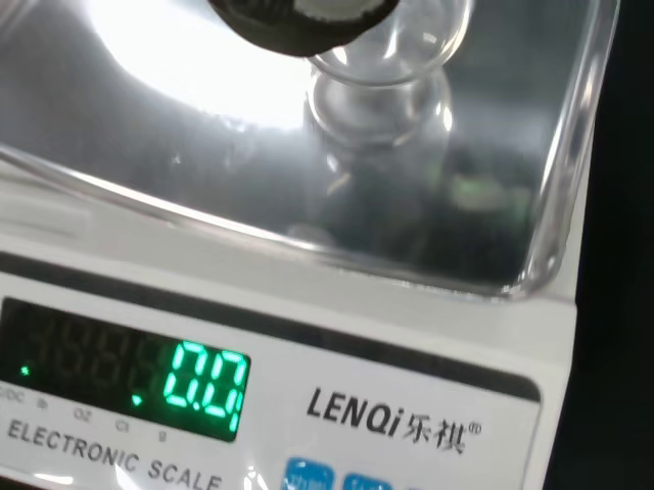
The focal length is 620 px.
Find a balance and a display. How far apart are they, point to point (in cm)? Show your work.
Balance: at (289, 271), depth ≈ 17.2 cm
Display: at (178, 383), depth ≈ 17.7 cm
Offset across the image ≈ 4.5 cm
Depth offset = 17.7 - 17.2 = 0.5 cm
Total distance = √(offset across the image² + depth offset²) = √(4.5² + 0.5²) = 4.5 cm
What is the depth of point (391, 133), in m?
0.174
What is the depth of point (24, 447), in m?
0.184
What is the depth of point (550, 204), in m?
0.162
